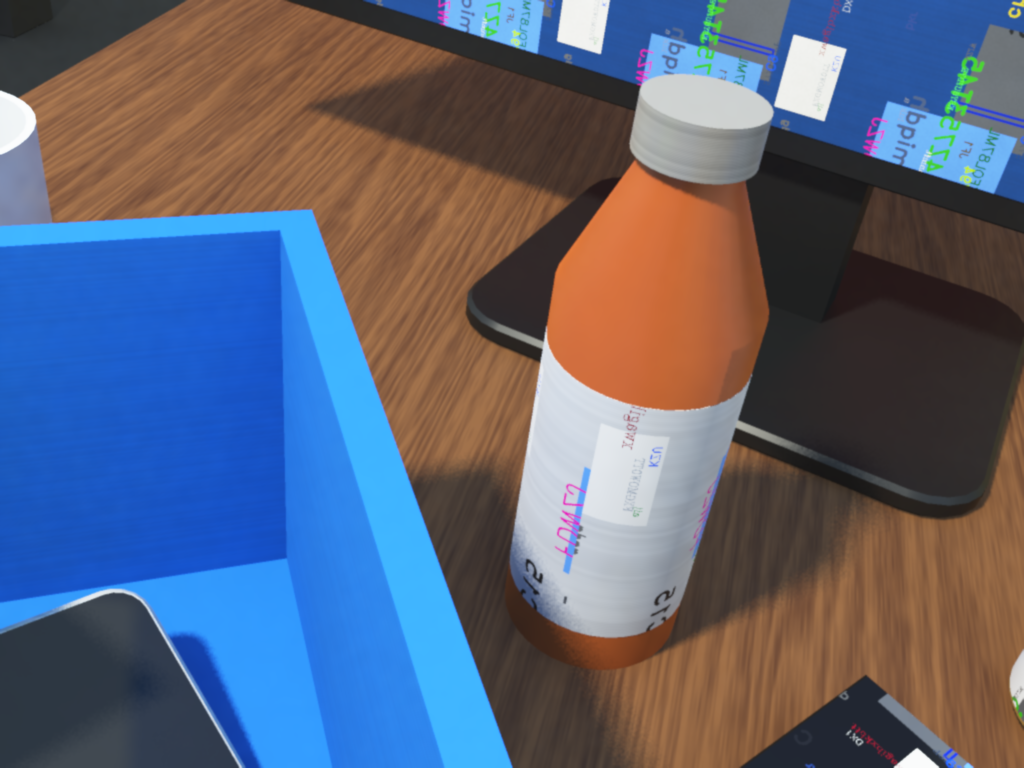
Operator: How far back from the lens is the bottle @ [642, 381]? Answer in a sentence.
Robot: The range from the camera to the bottle @ [642, 381] is 253 millimeters.
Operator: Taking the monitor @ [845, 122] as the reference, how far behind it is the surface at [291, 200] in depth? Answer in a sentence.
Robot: The range offset of the surface at [291, 200] beyond the monitor @ [845, 122] is 112 millimeters.
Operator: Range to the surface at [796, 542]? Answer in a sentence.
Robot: Measured from the camera, the surface at [796, 542] is 370 millimeters away.
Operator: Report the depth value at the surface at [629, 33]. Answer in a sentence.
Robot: The camera is separated from the surface at [629, 33] by 433 millimeters.
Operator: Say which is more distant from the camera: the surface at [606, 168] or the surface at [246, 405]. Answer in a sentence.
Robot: Measured from the camera, the farther of the surface at [606, 168] and the surface at [246, 405] is the surface at [606, 168].
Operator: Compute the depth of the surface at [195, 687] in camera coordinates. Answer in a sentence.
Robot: The picture puts the surface at [195, 687] at a depth of 272 millimeters.
